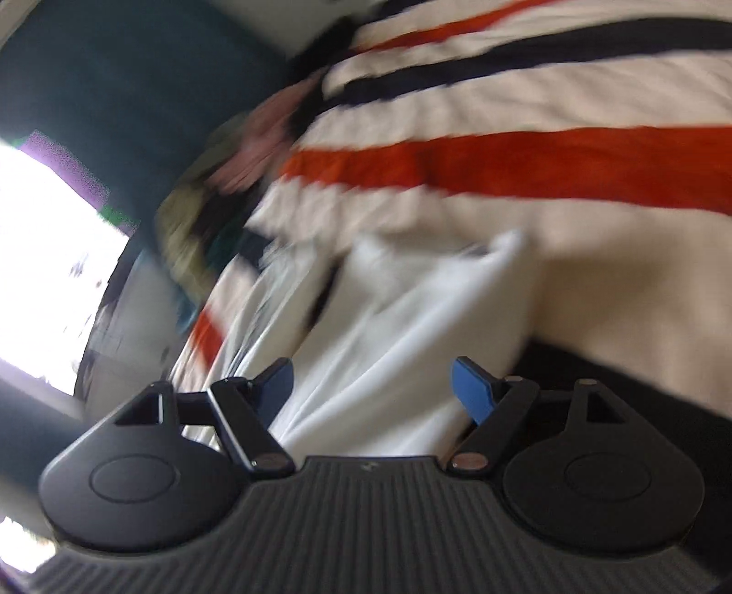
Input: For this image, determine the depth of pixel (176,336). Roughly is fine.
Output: 166 cm
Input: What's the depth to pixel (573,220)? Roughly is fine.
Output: 22 cm
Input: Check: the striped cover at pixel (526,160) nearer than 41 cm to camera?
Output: yep
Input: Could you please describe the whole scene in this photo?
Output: A dark two-fingered gripper is at the bottom of a tilted view, facing a crumpled white cloth. The cloth lies on a surface covered in beige fabric with red and black stripes. Behind it are some blurry heaped fabrics, a blue-grey area and a very bright patch on the left.
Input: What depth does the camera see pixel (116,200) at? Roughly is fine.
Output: 134 cm
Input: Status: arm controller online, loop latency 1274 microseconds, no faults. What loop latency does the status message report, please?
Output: The reported loop latency is 1274 microseconds.
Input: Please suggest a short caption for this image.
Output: Gripper facing white cloth on striped fabric
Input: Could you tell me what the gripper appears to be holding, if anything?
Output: Nothing; its fingers are open
